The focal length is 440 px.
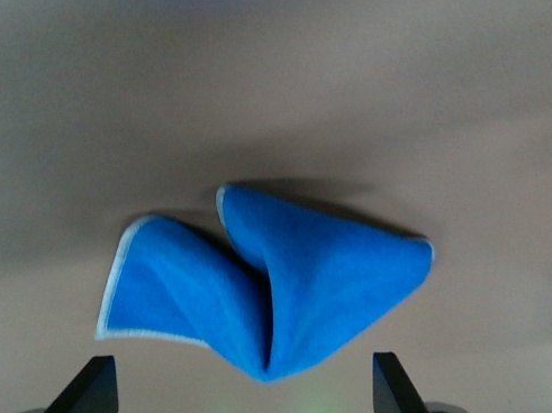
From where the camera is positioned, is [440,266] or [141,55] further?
[440,266]

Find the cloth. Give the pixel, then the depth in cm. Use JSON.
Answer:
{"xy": [273, 284], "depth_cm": 21.7}

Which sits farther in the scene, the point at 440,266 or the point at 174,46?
the point at 440,266

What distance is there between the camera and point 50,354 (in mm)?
337

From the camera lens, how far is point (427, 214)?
0.248 m

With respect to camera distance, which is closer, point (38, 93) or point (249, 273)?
point (38, 93)

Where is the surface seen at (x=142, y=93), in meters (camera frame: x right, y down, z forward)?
(-0.060, -0.051, 0.194)

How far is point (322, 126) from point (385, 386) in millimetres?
121

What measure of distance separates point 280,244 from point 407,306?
13.8cm

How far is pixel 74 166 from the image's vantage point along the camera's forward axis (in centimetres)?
22.0

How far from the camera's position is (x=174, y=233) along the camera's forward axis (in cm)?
24.4

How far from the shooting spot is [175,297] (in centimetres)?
27.5

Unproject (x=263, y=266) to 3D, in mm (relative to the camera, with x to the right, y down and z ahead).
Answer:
(-6, 31, 229)

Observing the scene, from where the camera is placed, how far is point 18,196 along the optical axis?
0.232 meters

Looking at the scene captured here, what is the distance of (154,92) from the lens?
0.194m

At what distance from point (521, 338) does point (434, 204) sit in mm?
173

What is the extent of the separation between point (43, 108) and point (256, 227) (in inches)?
4.49

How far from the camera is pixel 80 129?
20.5 cm
